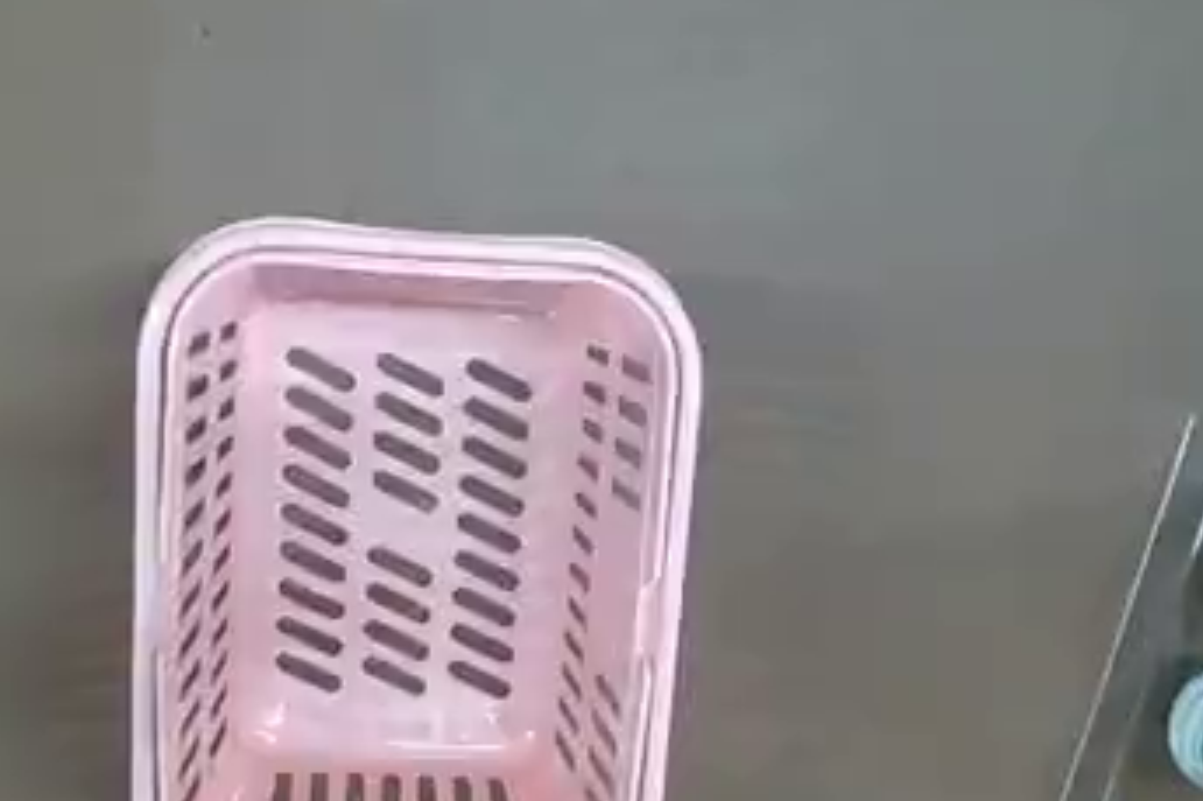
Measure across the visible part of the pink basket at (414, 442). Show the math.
True size ≈ 19.8 cm
Opposite edges: (136, 583), (681, 602)
Size in pixels = sqrt((681 - 136)^2 + (602 - 583)^2) = 545 px
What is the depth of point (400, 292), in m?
0.612
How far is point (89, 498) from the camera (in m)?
0.626
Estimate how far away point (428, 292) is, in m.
0.611
